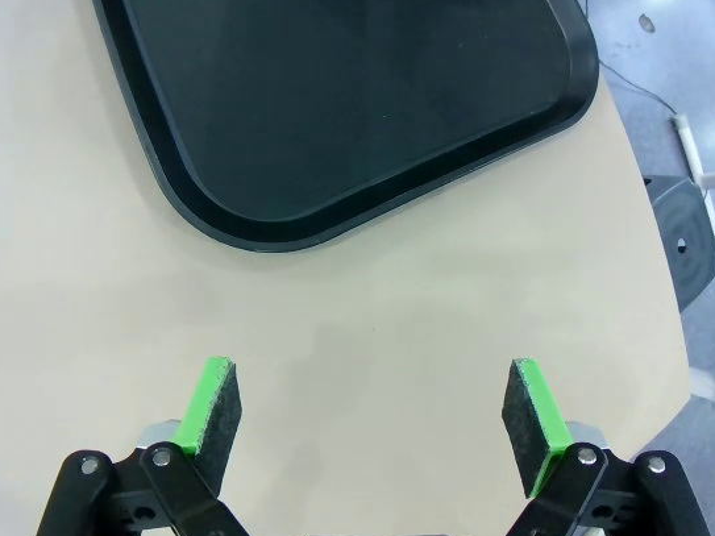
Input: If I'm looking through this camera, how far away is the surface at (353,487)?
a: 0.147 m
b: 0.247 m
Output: b
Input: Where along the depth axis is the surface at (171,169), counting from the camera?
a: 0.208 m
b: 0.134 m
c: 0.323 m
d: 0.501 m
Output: a
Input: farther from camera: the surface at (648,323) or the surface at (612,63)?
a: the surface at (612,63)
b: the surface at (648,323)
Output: a
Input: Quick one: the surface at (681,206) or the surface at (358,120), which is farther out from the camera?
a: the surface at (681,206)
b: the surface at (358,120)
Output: a
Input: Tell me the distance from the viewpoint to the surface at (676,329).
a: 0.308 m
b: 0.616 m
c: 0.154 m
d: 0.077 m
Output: a
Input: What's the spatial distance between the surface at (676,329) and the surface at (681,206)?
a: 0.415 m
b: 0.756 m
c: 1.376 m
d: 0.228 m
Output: b
